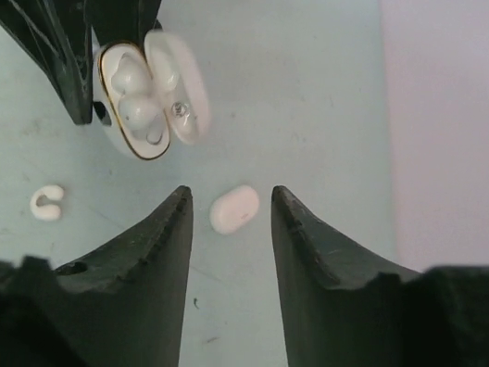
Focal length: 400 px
Can you estimate how wide the white earbud at [131, 82] actually is? (Unit: mm) Format: JSON
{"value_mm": 16}

Would the charging case go between two walls 90 millimeters apart? Format: JSON
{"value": true}

Distance, the charging case at [178, 94] to the white earbud at [131, 82]? (Unit: mm) Format: JSON
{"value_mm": 20}

